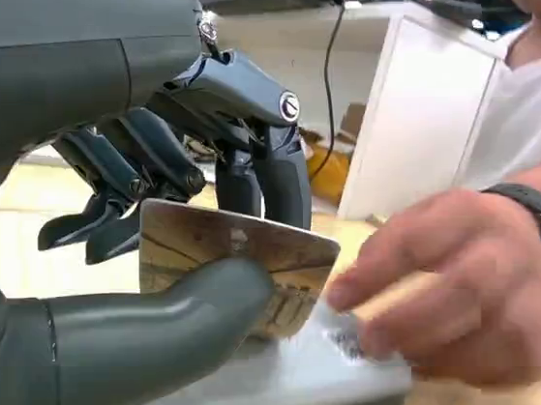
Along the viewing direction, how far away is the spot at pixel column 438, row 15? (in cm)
44.5
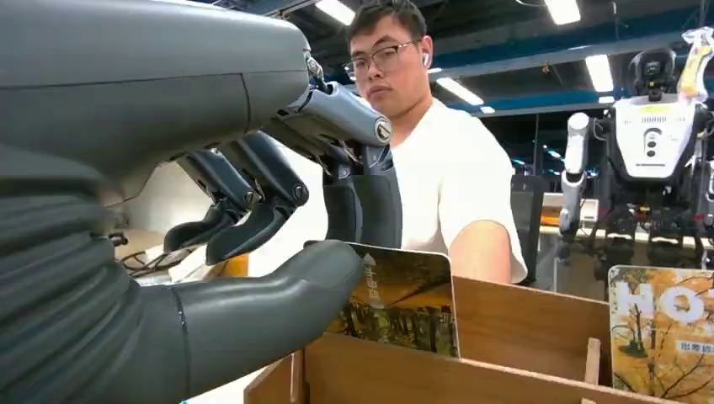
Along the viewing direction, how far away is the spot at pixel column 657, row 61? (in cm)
167.4
